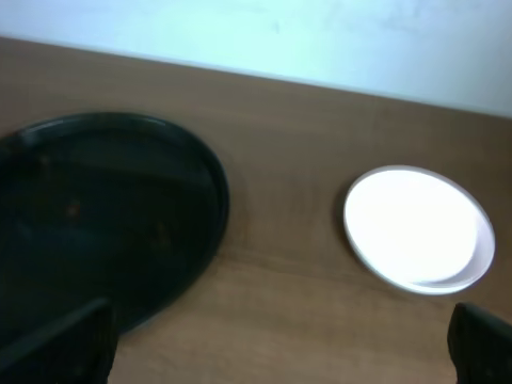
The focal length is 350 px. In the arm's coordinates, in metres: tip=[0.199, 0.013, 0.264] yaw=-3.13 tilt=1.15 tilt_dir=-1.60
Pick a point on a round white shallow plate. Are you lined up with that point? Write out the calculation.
Round white shallow plate: pixel (416, 220)
Going straight down, the gripper lands: below the image
Gap right in the image: about 0.210 m
Gap up in the image: about 0.249 m
Image right, in the arm's axes = (cos(yaw), sin(yaw)) = (cos(-3.13), sin(-3.13)) = (-1.000, -0.012)
Image up, in the arm's axes = (-sin(yaw), cos(yaw)) = (0.012, -1.000)
Move = gap right * image right + gap up * image up = 0.210 * (-1.000, -0.012) + 0.249 * (0.012, -1.000) = (-0.207, -0.252) m
Target = tip + move = (0.199, 0.013) + (-0.207, -0.252) = (-0.008, -0.239) m
Length of the move = sqrt((-0.207)^2 + (-0.252)^2) = 0.326 m
Lined up (within 0.02 m)? 0.326 >= 0.02, so no
